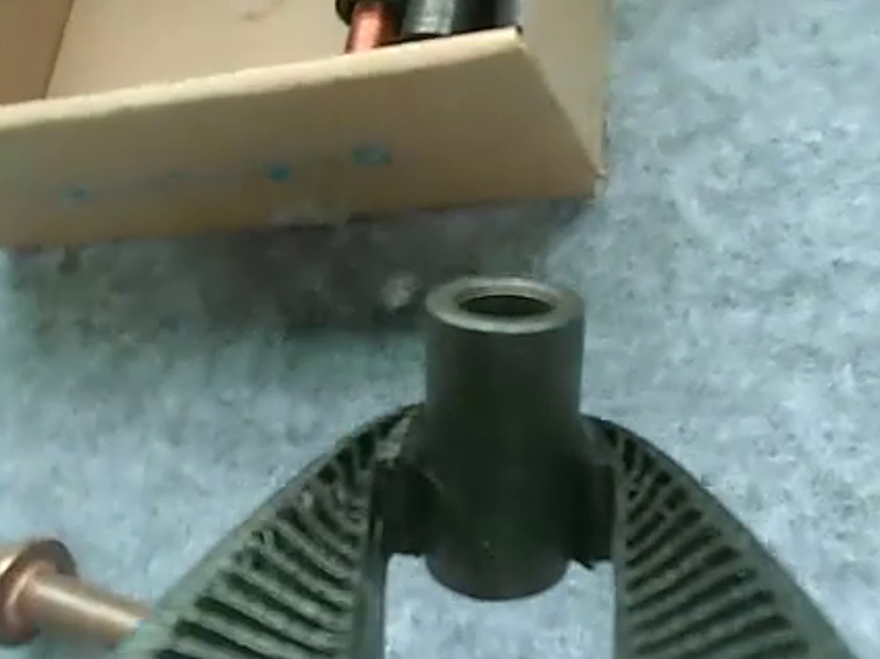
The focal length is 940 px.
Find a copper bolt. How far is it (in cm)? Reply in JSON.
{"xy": [23, 591], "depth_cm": 17.9}
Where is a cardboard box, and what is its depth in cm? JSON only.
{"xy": [107, 34], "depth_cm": 24.7}
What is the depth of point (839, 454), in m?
0.16
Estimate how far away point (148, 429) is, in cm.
19.9
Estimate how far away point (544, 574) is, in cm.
10.8
